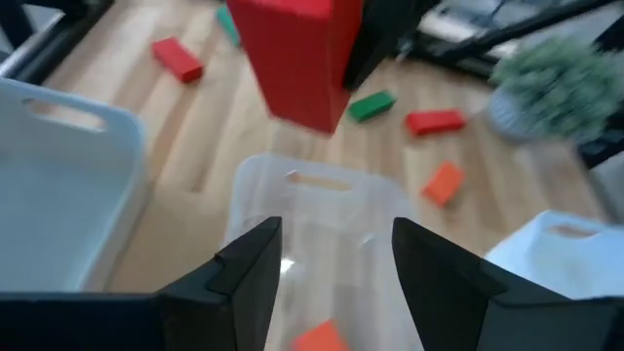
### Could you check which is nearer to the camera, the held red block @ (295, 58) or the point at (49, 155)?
The held red block @ (295, 58)

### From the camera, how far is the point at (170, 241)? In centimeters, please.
About 27.1 centimeters

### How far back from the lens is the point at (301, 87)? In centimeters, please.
About 12.8 centimeters

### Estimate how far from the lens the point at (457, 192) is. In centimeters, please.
About 39.5 centimeters

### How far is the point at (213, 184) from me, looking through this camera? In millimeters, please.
About 310 millimeters

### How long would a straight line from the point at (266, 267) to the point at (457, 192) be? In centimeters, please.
About 36.9 centimeters

